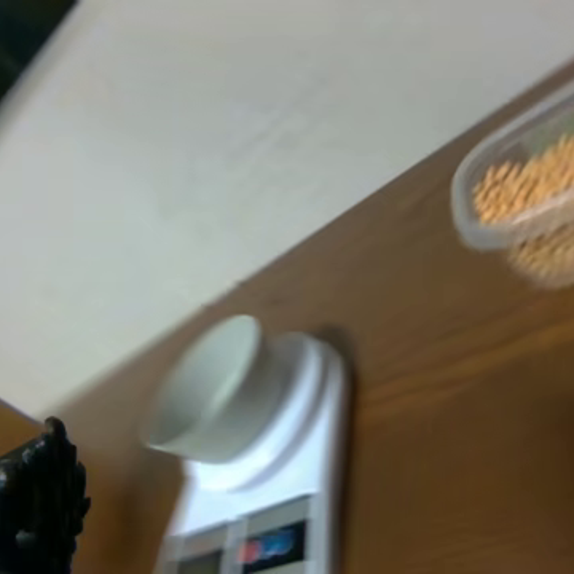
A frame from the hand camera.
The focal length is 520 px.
Input: The scale seen at column 255, row 517 closer than 10 centimetres to the fingertips? (yes/no)
Output: No
